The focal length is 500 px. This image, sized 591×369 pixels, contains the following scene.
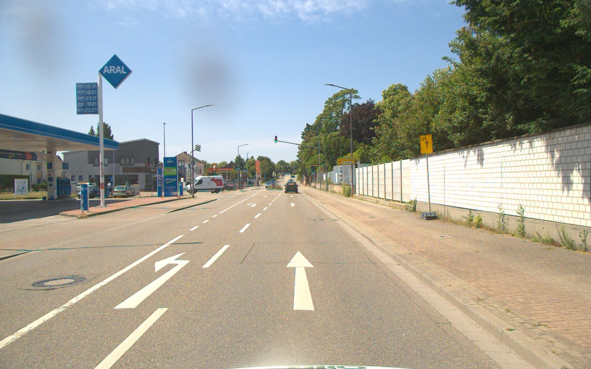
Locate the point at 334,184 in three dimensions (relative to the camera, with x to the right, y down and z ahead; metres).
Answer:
(3.93, 0.38, 56.58)

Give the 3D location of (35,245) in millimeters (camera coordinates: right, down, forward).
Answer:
(-7272, 1674, 13663)

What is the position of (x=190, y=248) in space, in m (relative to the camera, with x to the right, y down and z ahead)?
(-2.52, 1.47, 11.45)

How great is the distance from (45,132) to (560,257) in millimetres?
30981

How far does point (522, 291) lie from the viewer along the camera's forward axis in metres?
6.37

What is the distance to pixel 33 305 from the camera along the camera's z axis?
20.8 feet

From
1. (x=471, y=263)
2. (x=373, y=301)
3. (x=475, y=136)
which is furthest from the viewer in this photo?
(x=475, y=136)

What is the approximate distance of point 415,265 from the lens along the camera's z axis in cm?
850

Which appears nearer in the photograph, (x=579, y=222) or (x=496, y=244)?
(x=579, y=222)

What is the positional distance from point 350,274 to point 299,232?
639 cm

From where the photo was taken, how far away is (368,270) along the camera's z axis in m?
8.50

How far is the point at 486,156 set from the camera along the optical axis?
1366 cm

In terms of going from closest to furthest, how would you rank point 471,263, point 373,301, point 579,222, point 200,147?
point 373,301 < point 471,263 < point 579,222 < point 200,147

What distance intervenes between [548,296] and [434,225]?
29.7 ft

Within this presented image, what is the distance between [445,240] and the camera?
11460 millimetres

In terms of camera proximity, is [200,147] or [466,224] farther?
[200,147]

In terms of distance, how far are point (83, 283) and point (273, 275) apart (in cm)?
297

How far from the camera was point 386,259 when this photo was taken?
975cm

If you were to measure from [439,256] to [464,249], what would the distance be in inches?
30.3

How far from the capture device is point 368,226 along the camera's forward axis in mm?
15827

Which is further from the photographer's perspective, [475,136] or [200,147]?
[200,147]

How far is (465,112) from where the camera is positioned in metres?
14.3

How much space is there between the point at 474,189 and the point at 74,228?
14.5 m
